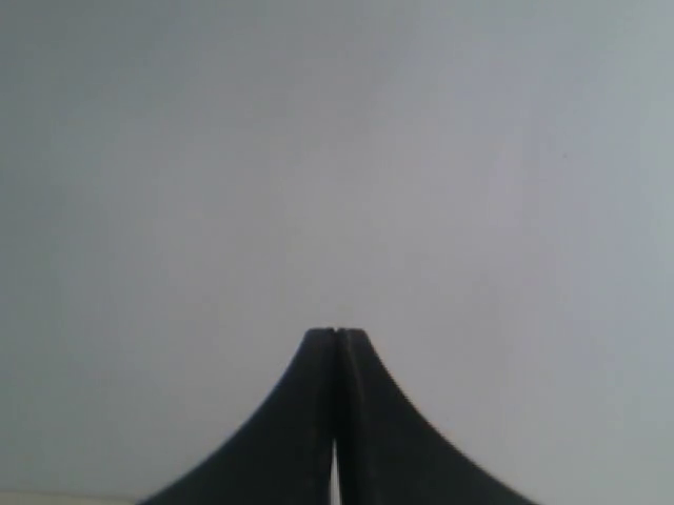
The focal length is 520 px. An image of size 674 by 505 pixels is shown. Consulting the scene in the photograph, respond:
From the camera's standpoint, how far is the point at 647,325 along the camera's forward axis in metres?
0.749

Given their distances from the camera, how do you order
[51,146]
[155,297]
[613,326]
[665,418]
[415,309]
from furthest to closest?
[665,418] > [613,326] > [415,309] > [155,297] > [51,146]

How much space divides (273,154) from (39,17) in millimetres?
256

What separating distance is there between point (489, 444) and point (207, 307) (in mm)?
437

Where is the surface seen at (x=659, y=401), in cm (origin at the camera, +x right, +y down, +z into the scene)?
(48.7, 25.8, 78.5)

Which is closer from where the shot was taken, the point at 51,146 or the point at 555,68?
the point at 51,146

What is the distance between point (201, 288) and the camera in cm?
59.7

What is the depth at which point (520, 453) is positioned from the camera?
29.34 inches

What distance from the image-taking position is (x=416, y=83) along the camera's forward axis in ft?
1.955

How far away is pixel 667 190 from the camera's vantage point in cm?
70.5

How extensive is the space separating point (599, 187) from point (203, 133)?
503mm

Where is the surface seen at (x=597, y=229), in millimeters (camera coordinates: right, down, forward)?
(350, 1, 697)

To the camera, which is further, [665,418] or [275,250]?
[665,418]

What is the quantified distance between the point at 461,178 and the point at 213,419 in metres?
0.422

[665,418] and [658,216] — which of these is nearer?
[658,216]

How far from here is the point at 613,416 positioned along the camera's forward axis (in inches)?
30.32

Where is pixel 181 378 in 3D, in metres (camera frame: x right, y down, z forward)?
(-0.180, 0.176, 0.613)

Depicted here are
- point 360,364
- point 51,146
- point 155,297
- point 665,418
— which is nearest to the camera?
point 360,364

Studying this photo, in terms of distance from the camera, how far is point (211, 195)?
0.577 m

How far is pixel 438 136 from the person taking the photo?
0.617m

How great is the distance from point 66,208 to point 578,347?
0.674 m

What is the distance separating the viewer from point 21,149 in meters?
0.523

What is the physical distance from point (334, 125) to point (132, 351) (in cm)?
34.5
